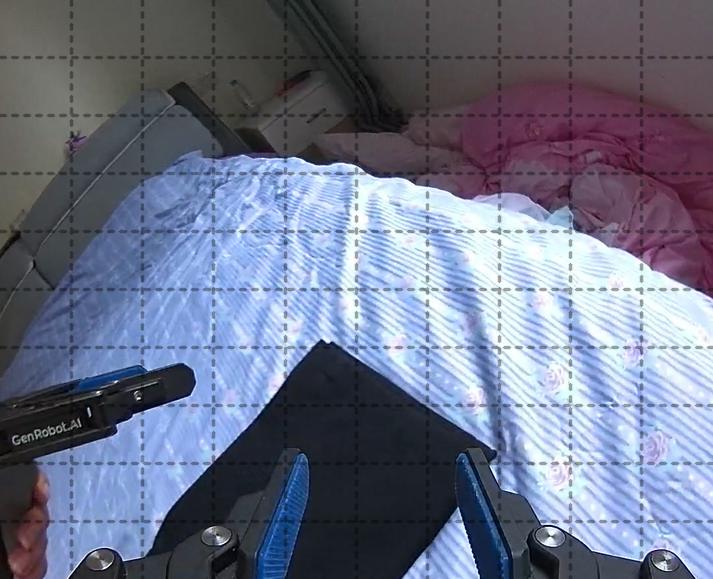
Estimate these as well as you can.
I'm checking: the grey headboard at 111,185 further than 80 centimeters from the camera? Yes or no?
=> Yes.
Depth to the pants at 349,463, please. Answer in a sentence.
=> I'd estimate 27.3 centimeters.
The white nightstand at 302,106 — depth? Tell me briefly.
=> Depth: 161.0 centimeters.
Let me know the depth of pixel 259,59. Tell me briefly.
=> Maybe 170.6 centimeters.
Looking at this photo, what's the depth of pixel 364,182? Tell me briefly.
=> Approximately 57.2 centimeters.
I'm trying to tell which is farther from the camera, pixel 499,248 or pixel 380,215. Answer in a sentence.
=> Pixel 380,215 is further away.
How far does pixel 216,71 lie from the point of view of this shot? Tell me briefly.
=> Approximately 164.2 centimeters.
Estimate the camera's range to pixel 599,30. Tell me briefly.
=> 68.9 centimeters from the camera.
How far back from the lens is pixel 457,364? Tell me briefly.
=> Estimated at 28.6 centimeters.
